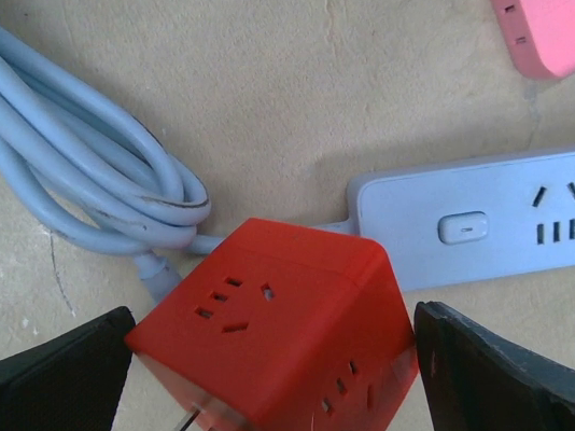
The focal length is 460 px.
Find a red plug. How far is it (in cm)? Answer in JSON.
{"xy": [274, 343], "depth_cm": 11.2}
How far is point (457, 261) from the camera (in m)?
0.169
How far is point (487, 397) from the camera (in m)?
0.099
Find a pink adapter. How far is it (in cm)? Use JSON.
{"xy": [569, 13], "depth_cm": 17.3}
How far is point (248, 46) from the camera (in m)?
0.167
